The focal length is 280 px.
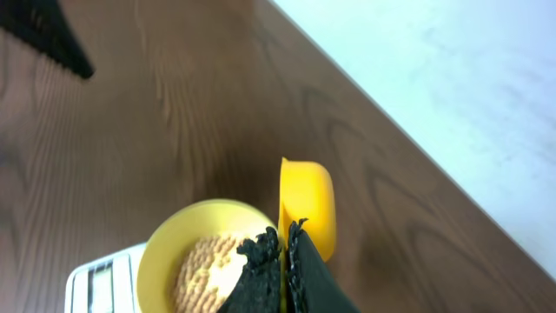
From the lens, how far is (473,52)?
329 millimetres

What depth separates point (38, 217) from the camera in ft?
1.08

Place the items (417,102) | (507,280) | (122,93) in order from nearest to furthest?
(507,280) → (417,102) → (122,93)

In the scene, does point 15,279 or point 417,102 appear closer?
point 15,279

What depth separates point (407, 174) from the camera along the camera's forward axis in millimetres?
404

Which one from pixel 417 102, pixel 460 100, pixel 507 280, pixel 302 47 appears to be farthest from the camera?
pixel 302 47

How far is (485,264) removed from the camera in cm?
32.5

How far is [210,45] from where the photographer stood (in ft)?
1.97

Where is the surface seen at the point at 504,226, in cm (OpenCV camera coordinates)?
(28.9, 9.0, 35.2)

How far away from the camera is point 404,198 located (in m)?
0.38

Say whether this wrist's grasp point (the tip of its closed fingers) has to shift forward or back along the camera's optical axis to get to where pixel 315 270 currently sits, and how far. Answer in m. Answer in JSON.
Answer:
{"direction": "back", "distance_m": 0.027}

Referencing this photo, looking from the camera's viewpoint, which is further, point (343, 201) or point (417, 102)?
point (417, 102)

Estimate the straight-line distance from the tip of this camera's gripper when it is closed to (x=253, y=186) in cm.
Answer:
28.2

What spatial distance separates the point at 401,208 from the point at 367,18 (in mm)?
315

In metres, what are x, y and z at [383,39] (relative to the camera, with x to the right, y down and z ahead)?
(0.174, -0.186, 0.451)

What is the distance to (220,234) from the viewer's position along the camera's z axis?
28.5 centimetres

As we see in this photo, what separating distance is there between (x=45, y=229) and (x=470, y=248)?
1.639ft

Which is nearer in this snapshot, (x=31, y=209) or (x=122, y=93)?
(x=31, y=209)

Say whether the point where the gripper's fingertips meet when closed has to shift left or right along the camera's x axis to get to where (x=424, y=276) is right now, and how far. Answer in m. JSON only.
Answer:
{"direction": "right", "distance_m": 0.166}

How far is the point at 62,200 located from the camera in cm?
34.6

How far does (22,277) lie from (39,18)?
0.26 metres

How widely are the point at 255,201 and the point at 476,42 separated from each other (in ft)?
1.06

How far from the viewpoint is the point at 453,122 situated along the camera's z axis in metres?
0.38

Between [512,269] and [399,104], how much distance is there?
0.865ft

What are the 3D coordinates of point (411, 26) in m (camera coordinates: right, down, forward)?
(0.193, -0.183, 0.398)

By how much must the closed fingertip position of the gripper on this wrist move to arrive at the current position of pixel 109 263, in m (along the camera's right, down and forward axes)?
(-0.167, 0.075, 0.188)

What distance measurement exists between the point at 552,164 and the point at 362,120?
0.792 feet
